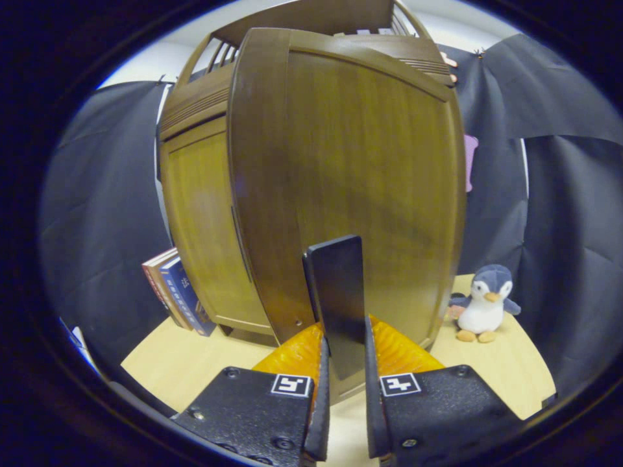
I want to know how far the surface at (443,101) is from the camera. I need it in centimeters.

Approximately 17.9cm.

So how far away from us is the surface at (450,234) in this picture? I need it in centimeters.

Approximately 24.3cm.

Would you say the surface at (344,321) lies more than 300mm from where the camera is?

No.

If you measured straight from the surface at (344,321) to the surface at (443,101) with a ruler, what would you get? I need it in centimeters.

Approximately 31.1cm.

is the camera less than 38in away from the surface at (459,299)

Yes.

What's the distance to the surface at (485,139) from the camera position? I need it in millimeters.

Approximately 571mm.

